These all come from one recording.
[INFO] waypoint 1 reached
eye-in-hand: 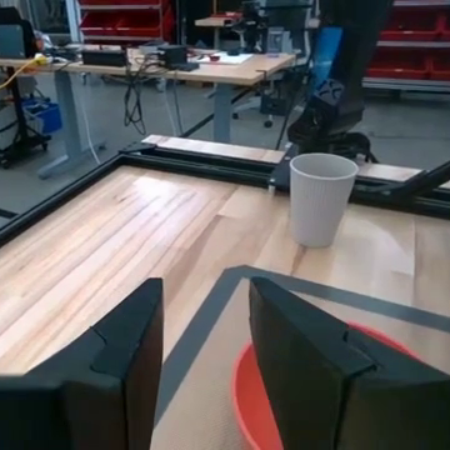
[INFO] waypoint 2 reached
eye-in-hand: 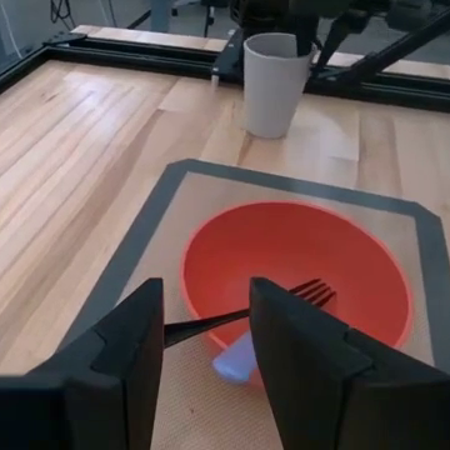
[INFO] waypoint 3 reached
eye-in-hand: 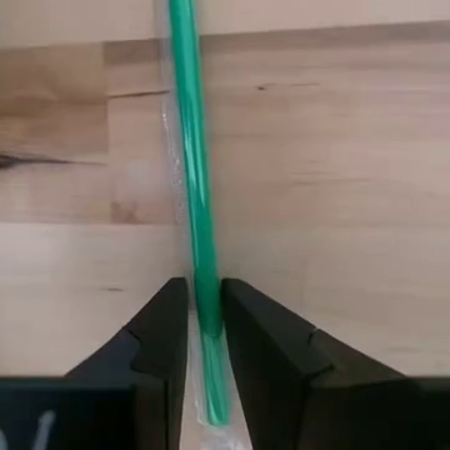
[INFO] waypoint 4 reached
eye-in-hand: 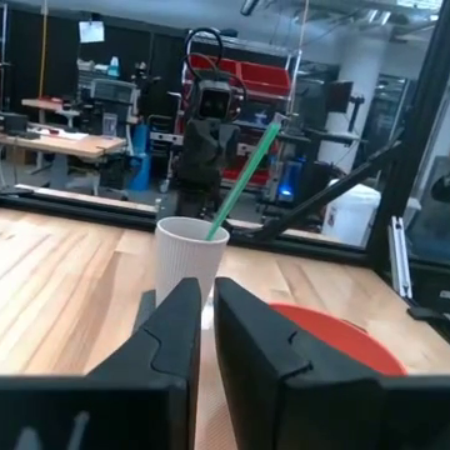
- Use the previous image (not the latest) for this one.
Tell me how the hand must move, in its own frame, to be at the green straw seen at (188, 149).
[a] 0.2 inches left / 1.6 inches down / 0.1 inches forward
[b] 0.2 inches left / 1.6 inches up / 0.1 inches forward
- b
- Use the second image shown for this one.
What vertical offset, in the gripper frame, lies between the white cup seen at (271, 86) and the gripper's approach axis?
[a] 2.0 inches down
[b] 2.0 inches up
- b
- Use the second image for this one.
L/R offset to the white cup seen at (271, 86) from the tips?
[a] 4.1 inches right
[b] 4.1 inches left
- a
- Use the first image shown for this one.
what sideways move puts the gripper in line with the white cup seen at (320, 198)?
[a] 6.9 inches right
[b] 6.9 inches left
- a
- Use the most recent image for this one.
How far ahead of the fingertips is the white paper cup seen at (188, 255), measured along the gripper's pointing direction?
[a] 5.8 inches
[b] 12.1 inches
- b
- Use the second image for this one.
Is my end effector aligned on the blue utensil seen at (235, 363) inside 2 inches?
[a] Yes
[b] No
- b
